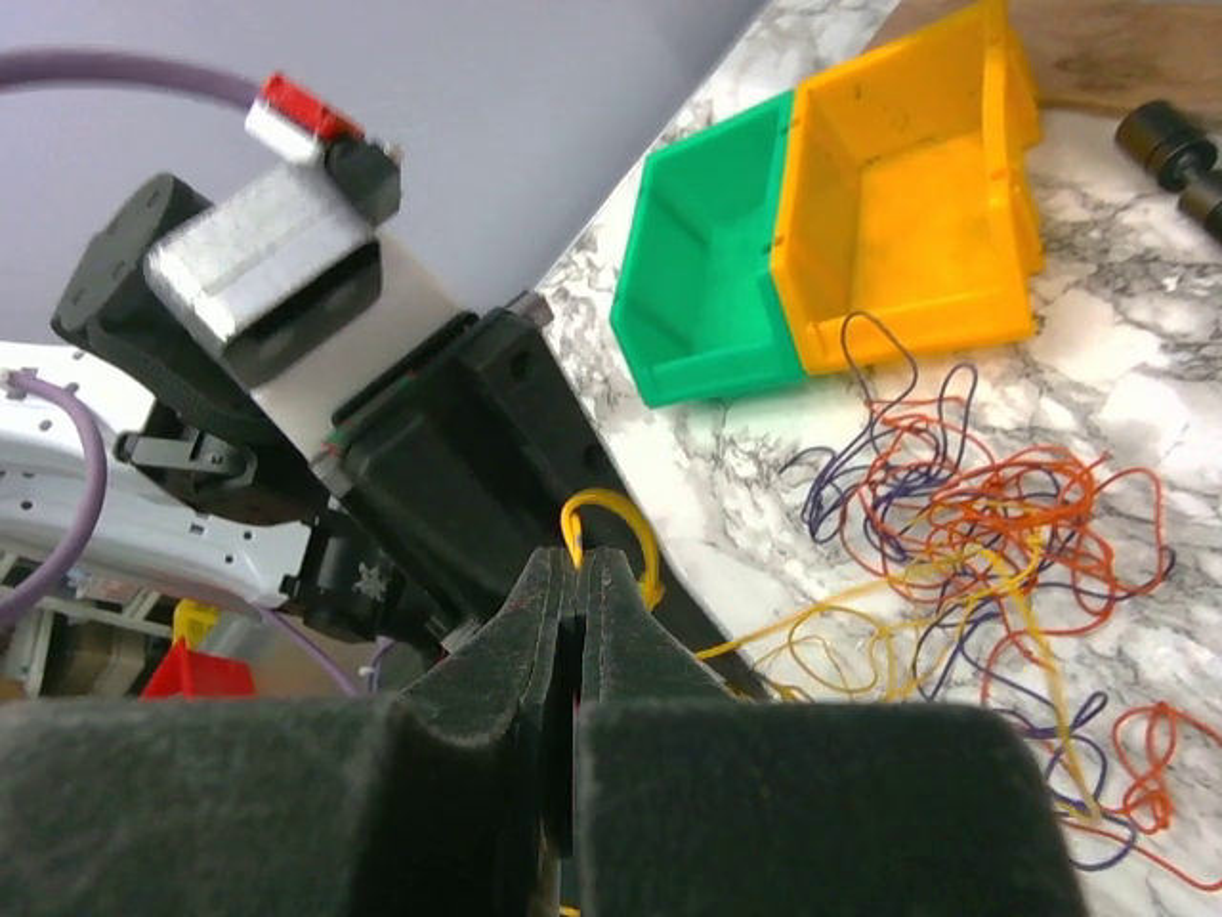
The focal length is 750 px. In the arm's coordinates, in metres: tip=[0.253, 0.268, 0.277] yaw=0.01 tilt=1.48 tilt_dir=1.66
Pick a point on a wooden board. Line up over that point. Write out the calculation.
Wooden board: at (1104, 56)
Where the gripper would land: (990, 764)
Error right in the image ≈ 0.161 m
Error up in the image ≈ 0.339 m
Image right, in the arm's axes = (cos(yaw), sin(yaw)) = (cos(0.01), sin(0.01)) = (1.000, 0.010)
Image up, in the arm's axes = (-sin(yaw), cos(yaw)) = (-0.010, 1.000)
Move = error right × image right + error up × image up = 0.161 × (1.000, 0.010) + 0.339 × (-0.010, 1.000) = (0.158, 0.341) m
Target = tip + move = (0.253, 0.268) + (0.158, 0.341) = (0.411, 0.609) m
Distance to move = √(0.158² + 0.341²) = 0.376 m
Lined up already (within 0.02 m)? 0.376 ≥ 0.02, so no
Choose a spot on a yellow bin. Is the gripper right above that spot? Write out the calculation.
Yellow bin: at (905, 220)
Where the gripper would land: (990, 764)
Error right in the image ≈ 0.038 m (measured parallel to the ground, though from here the point appears left of the landing spot)
Error up in the image ≈ 0.313 m
Image right, in the arm's axes = (cos(yaw), sin(yaw)) = (cos(0.01), sin(0.01)) = (1.000, 0.010)
Image up, in the arm's axes = (-sin(yaw), cos(yaw)) = (-0.010, 1.000)
Move = error right × image right + error up × image up = 0.038 × (1.000, 0.010) + 0.313 × (-0.010, 1.000) = (0.035, 0.313) m
Target = tip + move = (0.253, 0.268) + (0.035, 0.313) = (0.288, 0.581) m
Distance to move = √(0.035² + 0.313²) = 0.315 m
Lined up (within 0.02 m)? 0.315 ≥ 0.02, so no
